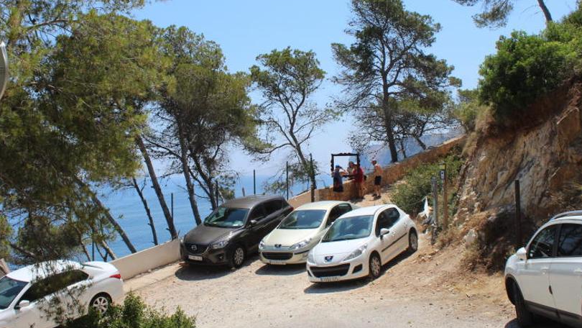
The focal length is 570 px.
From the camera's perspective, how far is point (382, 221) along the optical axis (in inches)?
535

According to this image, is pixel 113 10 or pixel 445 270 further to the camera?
pixel 445 270

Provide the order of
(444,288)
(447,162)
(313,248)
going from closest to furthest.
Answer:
(444,288), (313,248), (447,162)

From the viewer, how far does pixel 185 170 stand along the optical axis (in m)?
22.8

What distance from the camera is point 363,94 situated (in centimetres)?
2922

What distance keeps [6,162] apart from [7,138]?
42 centimetres

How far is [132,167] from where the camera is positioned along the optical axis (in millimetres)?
7848

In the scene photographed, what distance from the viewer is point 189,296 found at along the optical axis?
13271 mm

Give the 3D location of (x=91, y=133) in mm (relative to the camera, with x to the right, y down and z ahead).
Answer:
(-2613, -400, 7481)

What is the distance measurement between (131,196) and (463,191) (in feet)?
59.2

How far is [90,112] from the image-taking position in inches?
290

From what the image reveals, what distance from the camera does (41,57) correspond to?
6943 mm

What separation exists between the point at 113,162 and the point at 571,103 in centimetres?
877

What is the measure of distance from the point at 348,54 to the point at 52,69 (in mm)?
22634

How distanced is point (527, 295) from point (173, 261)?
1200cm

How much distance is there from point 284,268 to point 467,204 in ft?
16.3

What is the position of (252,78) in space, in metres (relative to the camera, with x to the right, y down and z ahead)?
(-1.94, -4.34, 28.77)

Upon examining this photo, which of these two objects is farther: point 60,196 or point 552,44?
point 552,44

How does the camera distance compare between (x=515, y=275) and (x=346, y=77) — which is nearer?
(x=515, y=275)

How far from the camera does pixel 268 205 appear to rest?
17.3 m

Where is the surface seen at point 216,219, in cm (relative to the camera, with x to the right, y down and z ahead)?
(-217, 163, 1660)

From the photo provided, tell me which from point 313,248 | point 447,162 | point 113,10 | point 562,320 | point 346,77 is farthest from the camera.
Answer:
point 346,77

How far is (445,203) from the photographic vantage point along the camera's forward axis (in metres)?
13.6
